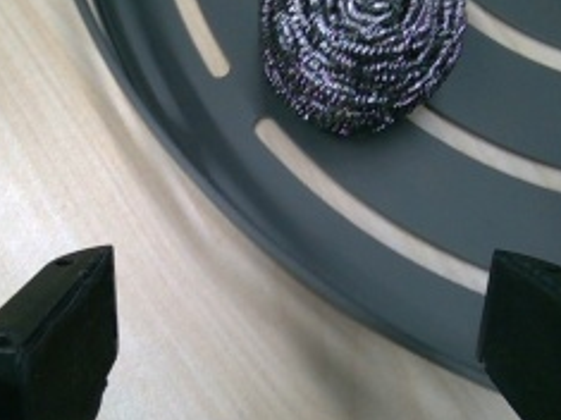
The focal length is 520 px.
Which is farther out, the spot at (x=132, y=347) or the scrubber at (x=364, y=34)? the spot at (x=132, y=347)
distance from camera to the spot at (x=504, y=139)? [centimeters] Its depth is about 18.0 centimeters.
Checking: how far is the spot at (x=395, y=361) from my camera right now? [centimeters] The camera is 16.8 centimeters from the spot at (x=395, y=361).
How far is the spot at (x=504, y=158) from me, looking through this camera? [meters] The spot at (x=504, y=158) sits about 0.179 meters away.
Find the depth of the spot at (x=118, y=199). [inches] The spot at (x=118, y=199) sits about 7.1 inches away.
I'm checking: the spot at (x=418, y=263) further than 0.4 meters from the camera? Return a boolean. false
